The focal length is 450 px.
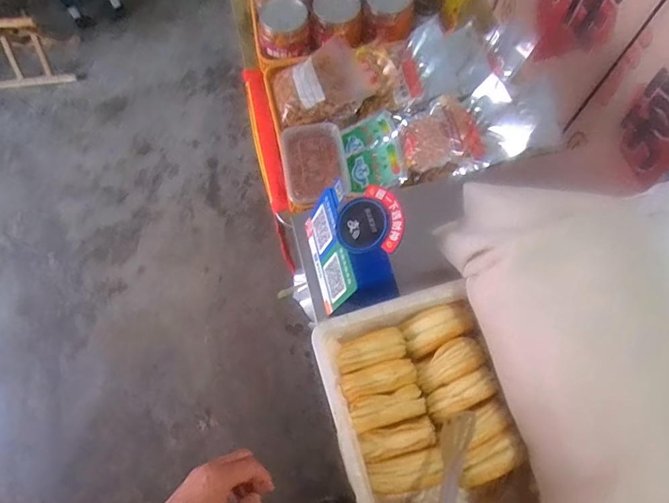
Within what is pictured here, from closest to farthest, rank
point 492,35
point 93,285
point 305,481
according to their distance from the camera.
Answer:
point 492,35
point 305,481
point 93,285

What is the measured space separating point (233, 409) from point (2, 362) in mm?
814

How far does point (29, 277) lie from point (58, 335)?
274 mm

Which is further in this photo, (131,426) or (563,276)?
(131,426)

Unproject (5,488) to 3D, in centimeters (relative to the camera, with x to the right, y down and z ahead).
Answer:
(-100.5, 72.3, 138.1)

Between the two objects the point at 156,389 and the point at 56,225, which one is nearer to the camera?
the point at 156,389

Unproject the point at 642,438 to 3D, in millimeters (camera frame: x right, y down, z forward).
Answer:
(292, 178, 429)

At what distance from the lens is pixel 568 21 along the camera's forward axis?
1.125 meters

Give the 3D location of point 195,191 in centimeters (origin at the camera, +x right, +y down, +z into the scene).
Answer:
(-53.4, -23.0, 173.2)

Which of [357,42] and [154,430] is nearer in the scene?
[357,42]

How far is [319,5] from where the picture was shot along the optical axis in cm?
95.3

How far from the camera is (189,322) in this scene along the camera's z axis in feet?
5.048

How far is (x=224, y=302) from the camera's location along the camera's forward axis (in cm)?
159.3

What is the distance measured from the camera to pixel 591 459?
43.5 centimetres

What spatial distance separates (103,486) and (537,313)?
145.4 centimetres

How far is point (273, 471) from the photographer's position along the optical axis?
137.2cm

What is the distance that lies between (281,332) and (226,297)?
26.5 cm

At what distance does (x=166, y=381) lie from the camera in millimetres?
1489

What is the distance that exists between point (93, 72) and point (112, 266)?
2.992 ft

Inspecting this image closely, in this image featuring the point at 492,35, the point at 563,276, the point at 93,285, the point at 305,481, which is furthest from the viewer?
the point at 93,285

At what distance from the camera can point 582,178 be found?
1.165 meters

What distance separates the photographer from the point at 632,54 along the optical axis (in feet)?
3.083

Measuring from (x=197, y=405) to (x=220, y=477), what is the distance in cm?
99.7
